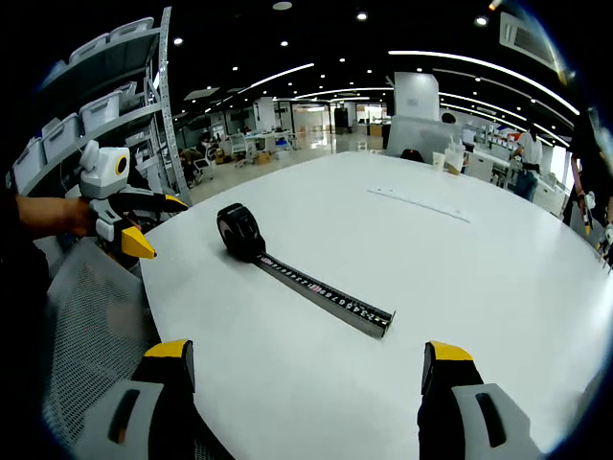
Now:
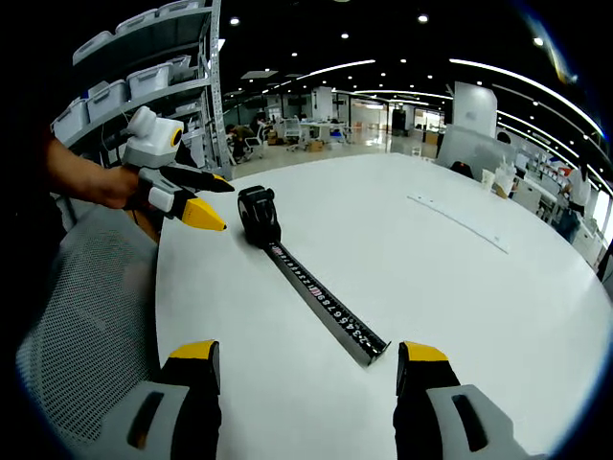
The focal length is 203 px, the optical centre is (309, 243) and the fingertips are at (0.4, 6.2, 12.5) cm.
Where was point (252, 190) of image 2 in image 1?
[231, 208]
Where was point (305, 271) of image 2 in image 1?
[299, 273]
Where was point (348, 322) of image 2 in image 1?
[353, 306]
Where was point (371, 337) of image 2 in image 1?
[377, 313]
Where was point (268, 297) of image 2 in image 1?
[267, 304]
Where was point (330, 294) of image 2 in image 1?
[330, 287]
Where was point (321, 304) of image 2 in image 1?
[325, 297]
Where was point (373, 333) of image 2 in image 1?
[377, 309]
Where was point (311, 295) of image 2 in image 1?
[313, 292]
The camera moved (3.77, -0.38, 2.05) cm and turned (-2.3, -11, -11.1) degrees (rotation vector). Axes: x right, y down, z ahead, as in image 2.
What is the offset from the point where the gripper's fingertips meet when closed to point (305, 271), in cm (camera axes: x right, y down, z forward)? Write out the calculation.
Match in image 1: (299, 273)
Lens distortion: small
Corrected for the turn = (299, 273) rotated by (2.3, 11, 11.1) degrees = (333, 266)
Parallax in x = 333 - 305 = 28 px
Pixels from centre = 333 - 309 = 24 px
Depth = (focal length * move right - pixels from centre * move ahead) / parallax = (203 * 3.77 - 24 * 2.05) / 28 = (765.31 - 49.2) / 28 = 716.11 / 28 = 25.6 cm
Right of the camera = (x - centre x) * depth / focal length = (305 - 309) * 25.6 / 203 = -0.5 cm
Down from the camera = (y - centre y) * depth / focal length = (271 - 243) * 25.6 / 203 = 3.5 cm
From the fingertips = (right, down, depth) - fingertips = (-0.5, 3.5, 25.6) - (0.4, 6.2, 12.5) = (-0.9, -2.7, 13.1) cm
Between the fingers? no
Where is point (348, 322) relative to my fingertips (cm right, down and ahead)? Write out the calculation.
Match in image 1: (353, 306)
Lens distortion: small
Corrected for the turn = (353, 306) rotated by (2.3, 11, 11.1) degrees = (382, 312)
Parallax in x = 382 - 348 = 34 px
Pixels from centre = 382 - 309 = 73 px
Depth = (focal length * move right - pixels from centre * move ahead) / parallax = (203 * 3.77 - 73 * 2.05) / 34 = (765.31 - 149.65) / 34 = 615.66 / 34 = 18.1 cm
Right of the camera: about 3.7 cm
Down from the camera: about 7.5 cm
From the fingertips = (right, down, depth) - fingertips = (3.7, 7.5, 18.1) - (0.4, 6.2, 12.5) = (3.3, 1.3, 5.6) cm
Between the fingers? no
